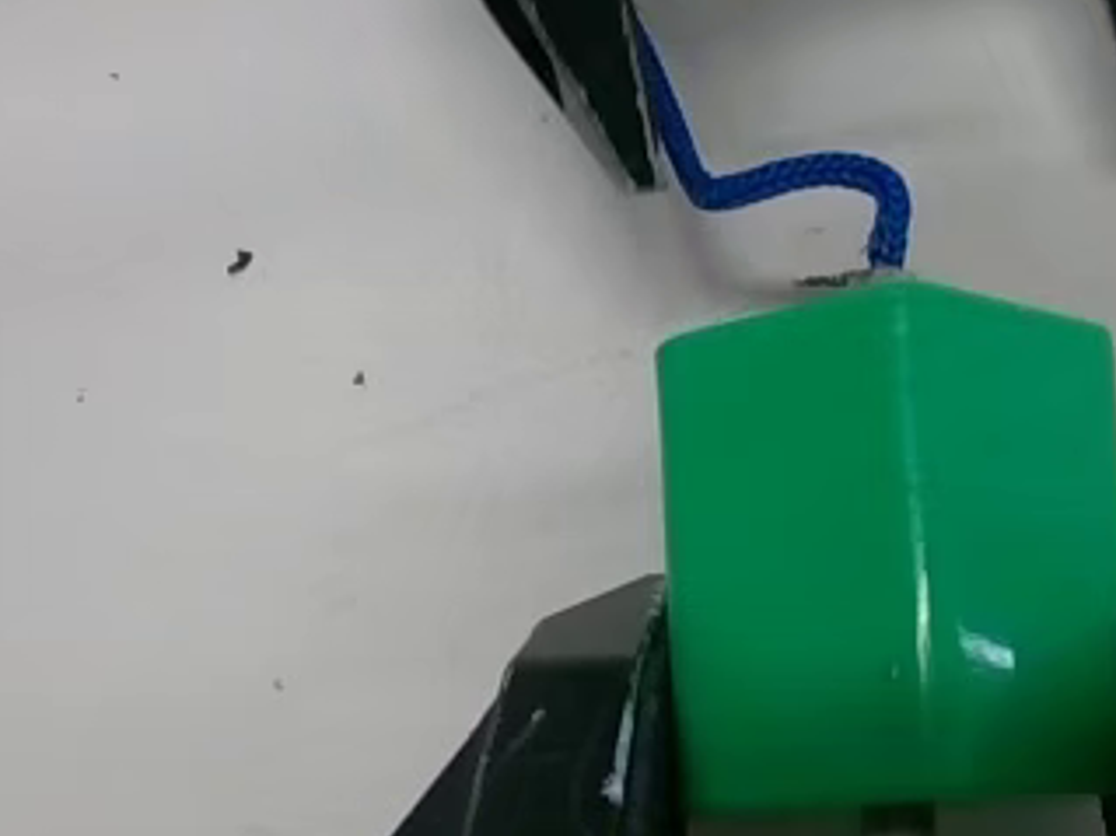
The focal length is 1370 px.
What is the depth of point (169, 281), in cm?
11.0
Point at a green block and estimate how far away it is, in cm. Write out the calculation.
Position in the image: (893, 452)
Endpoints: (885, 281), (913, 798)
Size in pixels = √((913 - 885)² + (798 - 281)²) = 518 px
True size ≈ 2.9 cm
Depth = focal length × true size / size in pixels = 1370 × 2.9 / 518 = 7.7 cm
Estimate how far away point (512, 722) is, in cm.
7.5
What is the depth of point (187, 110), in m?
0.116
